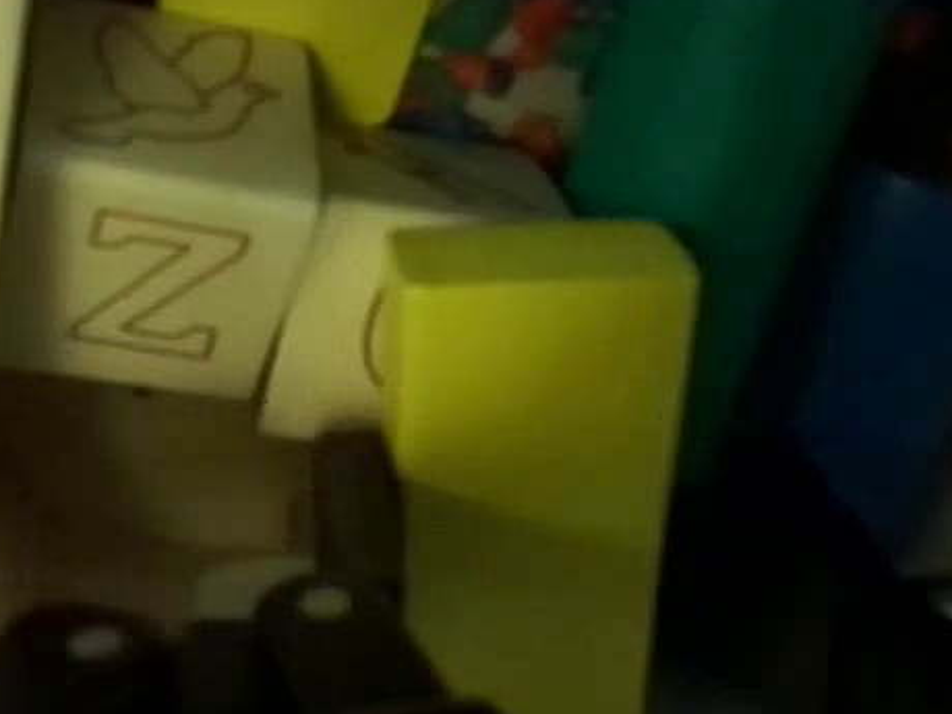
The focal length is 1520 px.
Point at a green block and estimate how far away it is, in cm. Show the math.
Location: (729, 100)
Endpoints: (574, 143), (801, 238)
Size in the image = √((801 - 574)² + (238 - 143)²) = 246 px
True size ≈ 2.7 cm
Depth = focal length × true size / size in the image = 1520 × 2.7 / 246 = 16.7 cm
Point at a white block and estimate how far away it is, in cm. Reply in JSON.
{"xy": [162, 249], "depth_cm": 15.1}
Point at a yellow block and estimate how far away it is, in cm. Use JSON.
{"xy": [526, 452], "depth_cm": 15.4}
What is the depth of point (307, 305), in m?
0.15
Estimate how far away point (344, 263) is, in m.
0.15
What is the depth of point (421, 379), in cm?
14.8
